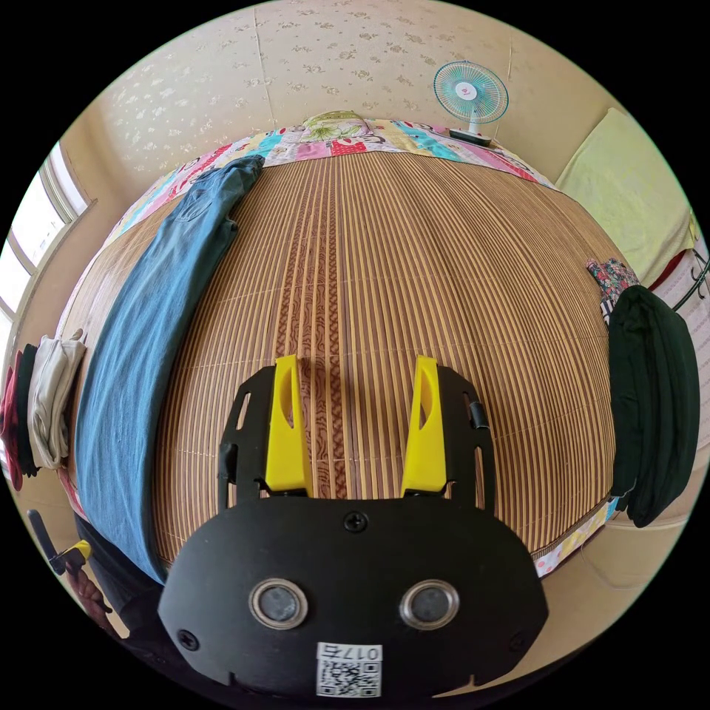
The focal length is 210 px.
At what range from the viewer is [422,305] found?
5.97 inches

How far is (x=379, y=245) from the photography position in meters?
0.181

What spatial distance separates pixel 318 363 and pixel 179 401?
132 millimetres

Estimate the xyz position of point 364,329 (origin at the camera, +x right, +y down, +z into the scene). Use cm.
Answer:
(0.7, -2.4, 14.8)

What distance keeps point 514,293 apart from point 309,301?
0.183 m

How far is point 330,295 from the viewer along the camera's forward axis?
0.162 m

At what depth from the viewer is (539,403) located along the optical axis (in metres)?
0.115

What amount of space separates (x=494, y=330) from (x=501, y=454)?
3.60 inches

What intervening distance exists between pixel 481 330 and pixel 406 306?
0.061m

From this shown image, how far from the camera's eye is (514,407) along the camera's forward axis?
4.63 inches

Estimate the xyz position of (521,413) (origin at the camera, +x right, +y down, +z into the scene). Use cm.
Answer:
(11.7, 3.6, 11.5)

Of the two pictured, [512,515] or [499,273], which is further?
[499,273]

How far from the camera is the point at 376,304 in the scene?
155 mm

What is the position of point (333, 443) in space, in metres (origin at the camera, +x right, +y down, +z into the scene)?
(-0.013, 0.050, 0.122)

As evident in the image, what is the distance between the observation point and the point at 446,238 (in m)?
0.181

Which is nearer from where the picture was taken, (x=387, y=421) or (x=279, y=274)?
(x=387, y=421)

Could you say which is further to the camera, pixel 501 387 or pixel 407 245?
pixel 407 245

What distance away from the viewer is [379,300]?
0.512ft

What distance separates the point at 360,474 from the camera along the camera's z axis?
0.374 feet

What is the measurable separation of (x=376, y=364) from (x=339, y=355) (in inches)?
1.01

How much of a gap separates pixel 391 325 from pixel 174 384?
19.7 cm
